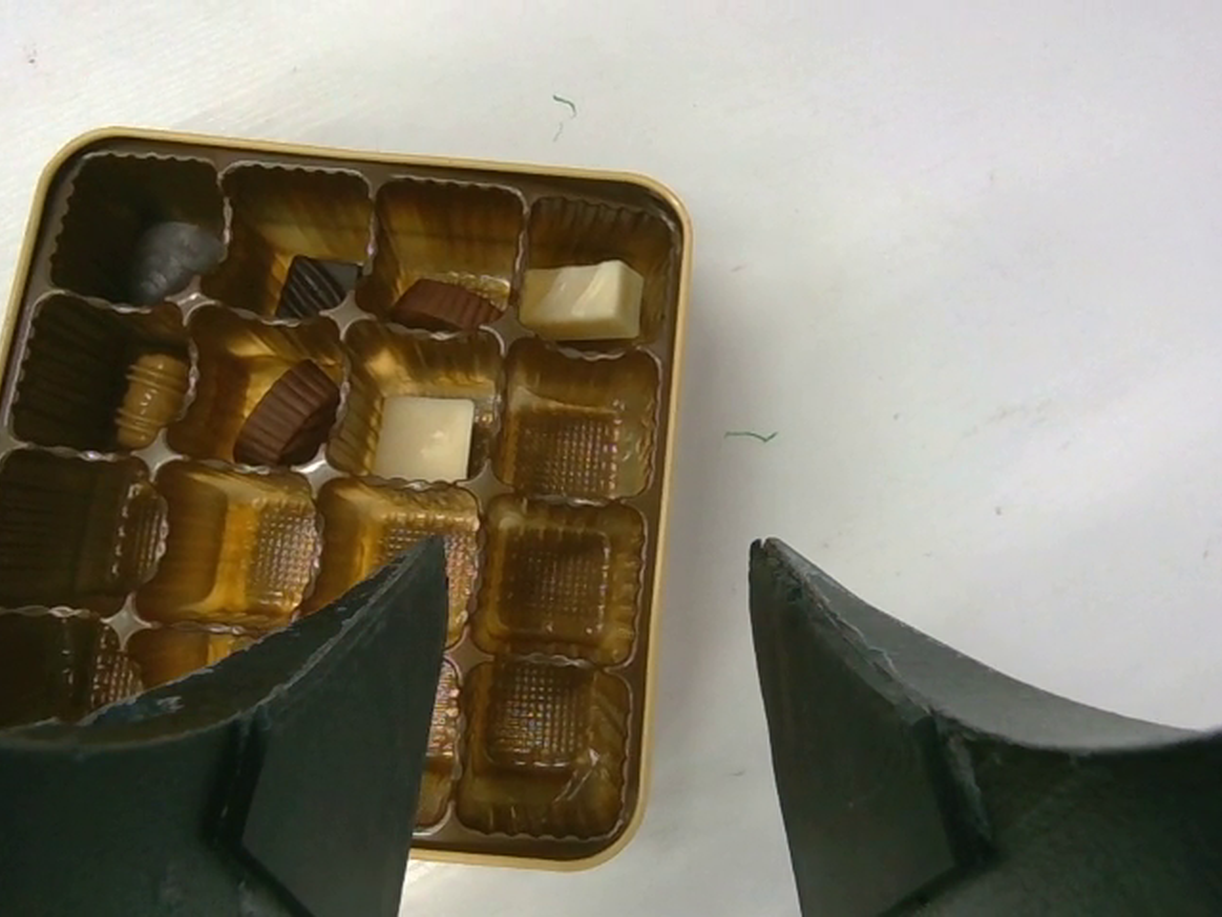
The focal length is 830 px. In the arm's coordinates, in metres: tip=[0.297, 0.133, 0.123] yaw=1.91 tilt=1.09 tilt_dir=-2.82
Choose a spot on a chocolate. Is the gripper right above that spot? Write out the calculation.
Chocolate: at (285, 425)
Going straight down, the gripper lands at: (588, 583)
Offset right in the picture ≈ -0.087 m
Offset up in the picture ≈ 0.045 m
Picture right, in the arm's axes = (cos(yaw), sin(yaw)) = (cos(1.91), sin(1.91)) = (-0.333, 0.943)
Picture up, in the arm's axes = (-sin(yaw), cos(yaw)) = (-0.943, -0.333)
Move = offset right × picture right + offset up × picture up = -0.087 × (-0.333, 0.943) + 0.045 × (-0.943, -0.333) = (-0.013, -0.097) m
New position = tip + move = (0.297, 0.133) + (-0.013, -0.097) = (0.284, 0.036) m
Length of the move = √((-0.013)² + (-0.097)²) = 0.098 m
Lined up (within 0.02 m)? 0.098 ≥ 0.02, so no
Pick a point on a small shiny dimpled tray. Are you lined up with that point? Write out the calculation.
Small shiny dimpled tray: at (337, 363)
Going straight down, the gripper lands at: (588, 583)
Offset right in the picture ≈ -0.075 m
Offset up in the picture ≈ 0.064 m
Picture right, in the arm's axes = (cos(yaw), sin(yaw)) = (cos(1.91), sin(1.91)) = (-0.333, 0.943)
Picture up, in the arm's axes = (-sin(yaw), cos(yaw)) = (-0.943, -0.333)
Move = offset right × picture right + offset up × picture up = -0.075 × (-0.333, 0.943) + 0.064 × (-0.943, -0.333) = (-0.035, -0.092) m
New position = tip + move = (0.297, 0.133) + (-0.035, -0.092) = (0.262, 0.041) m
Length of the move = √((-0.035)² + (-0.092)²) = 0.098 m
Lined up (within 0.02 m)? 0.098 ≥ 0.02, so no
